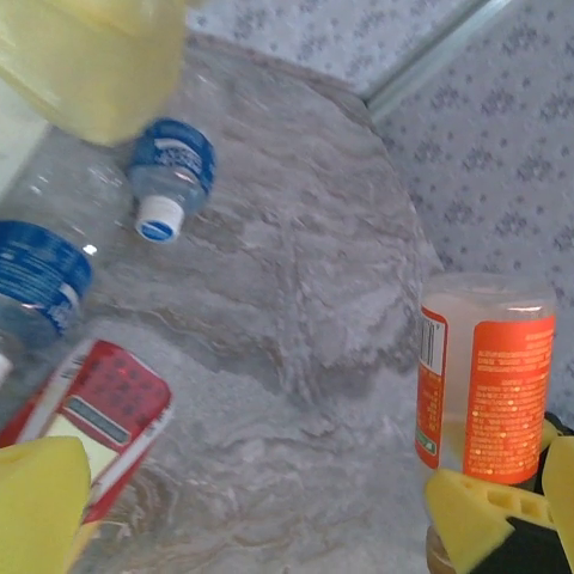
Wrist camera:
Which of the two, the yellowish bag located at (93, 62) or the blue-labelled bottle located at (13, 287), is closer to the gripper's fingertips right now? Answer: The yellowish bag
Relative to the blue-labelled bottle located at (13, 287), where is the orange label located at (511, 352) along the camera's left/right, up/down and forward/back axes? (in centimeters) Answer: 23.0 cm to the right, then 2.6 cm down, then 4.2 cm back
